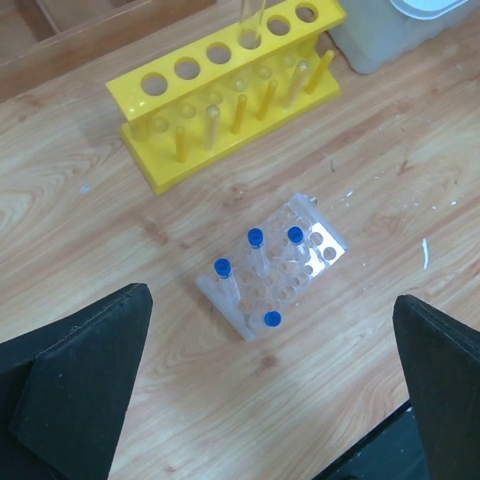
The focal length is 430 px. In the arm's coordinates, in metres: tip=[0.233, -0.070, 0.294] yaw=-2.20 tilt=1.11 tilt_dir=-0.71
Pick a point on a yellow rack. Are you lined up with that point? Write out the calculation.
Yellow rack: at (203, 79)
Going straight down, the gripper lands at: (226, 327)
Offset right in the image ~ -0.033 m
Offset up in the image ~ 0.203 m
Image right, in the arm's axes = (cos(yaw), sin(yaw)) = (cos(-2.20), sin(-2.20)) = (-0.589, -0.808)
Image up, in the arm's axes = (-sin(yaw), cos(yaw)) = (0.808, -0.589)
Move = offset right * image right + offset up * image up = -0.033 * (-0.589, -0.808) + 0.203 * (0.808, -0.589) = (0.183, -0.093) m
Goal = tip + move = (0.233, -0.070) + (0.183, -0.093) = (0.416, -0.163) m
Length of the move = sqrt(0.183**2 + (-0.093)**2) = 0.205 m
Lined up (within 0.02 m)? 0.205 >= 0.02, so no
